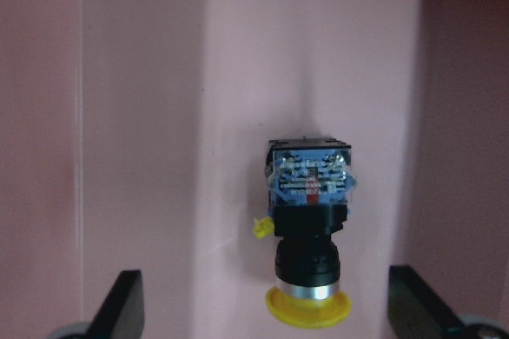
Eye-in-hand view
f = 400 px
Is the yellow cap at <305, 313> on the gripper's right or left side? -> Right.
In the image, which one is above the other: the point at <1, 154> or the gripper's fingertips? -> The point at <1, 154>.
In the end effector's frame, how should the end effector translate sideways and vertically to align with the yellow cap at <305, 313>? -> Right 1.9 cm, down 2.2 cm.
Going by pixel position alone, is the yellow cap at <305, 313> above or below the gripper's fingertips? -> Below.
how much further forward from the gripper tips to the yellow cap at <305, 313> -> 1.1 cm.
